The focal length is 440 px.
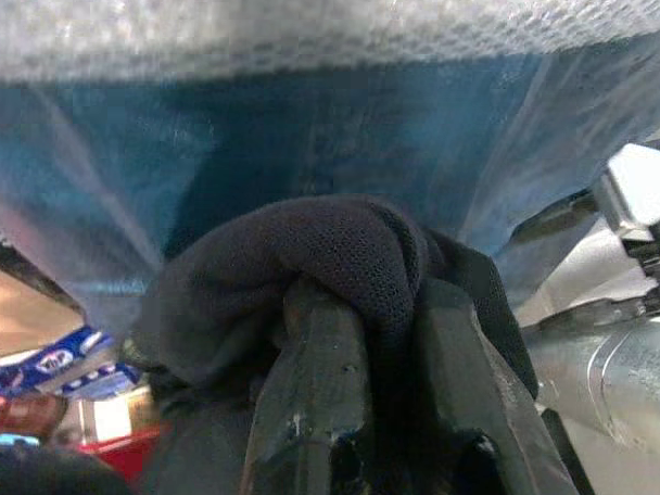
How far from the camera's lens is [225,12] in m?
0.138

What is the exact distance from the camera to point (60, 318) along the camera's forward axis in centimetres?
60.6

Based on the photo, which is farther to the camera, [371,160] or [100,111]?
[371,160]

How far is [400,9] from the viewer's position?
6.01 inches

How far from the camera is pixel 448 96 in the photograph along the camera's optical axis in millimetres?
221

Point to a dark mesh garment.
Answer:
(321,245)

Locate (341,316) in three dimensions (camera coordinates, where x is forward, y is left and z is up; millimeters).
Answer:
(72, -2, -11)

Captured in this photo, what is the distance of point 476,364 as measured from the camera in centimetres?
6.5

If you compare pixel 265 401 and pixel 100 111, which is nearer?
pixel 265 401

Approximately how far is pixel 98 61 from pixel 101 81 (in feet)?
0.043

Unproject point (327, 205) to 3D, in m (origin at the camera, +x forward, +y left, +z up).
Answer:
(0.085, 0.001, 0.008)

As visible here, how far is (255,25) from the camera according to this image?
146mm

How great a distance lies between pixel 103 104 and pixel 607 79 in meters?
0.261

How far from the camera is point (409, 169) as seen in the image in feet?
0.939

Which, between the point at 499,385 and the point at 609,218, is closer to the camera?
the point at 499,385

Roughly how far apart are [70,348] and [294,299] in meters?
0.715

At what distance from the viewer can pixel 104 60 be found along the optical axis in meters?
0.150

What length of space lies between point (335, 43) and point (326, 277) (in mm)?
119
